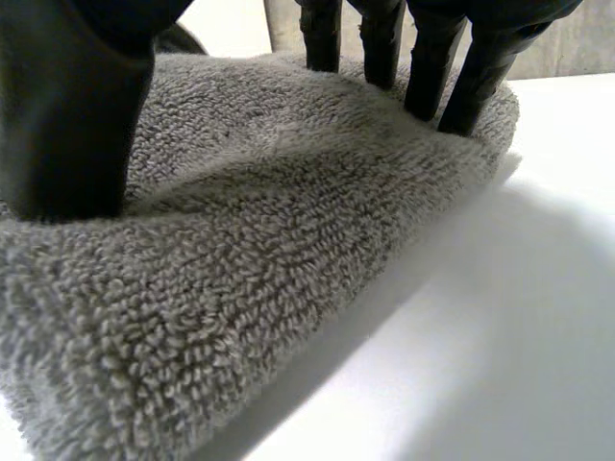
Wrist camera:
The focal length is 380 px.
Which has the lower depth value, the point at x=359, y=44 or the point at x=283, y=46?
The point at x=359, y=44
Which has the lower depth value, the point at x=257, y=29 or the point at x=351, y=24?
The point at x=351, y=24
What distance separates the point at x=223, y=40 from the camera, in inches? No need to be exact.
Around 31in
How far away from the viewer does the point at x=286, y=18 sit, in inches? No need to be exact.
Around 32in
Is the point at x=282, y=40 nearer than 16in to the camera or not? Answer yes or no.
No
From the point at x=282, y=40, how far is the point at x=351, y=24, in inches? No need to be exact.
Around 8in
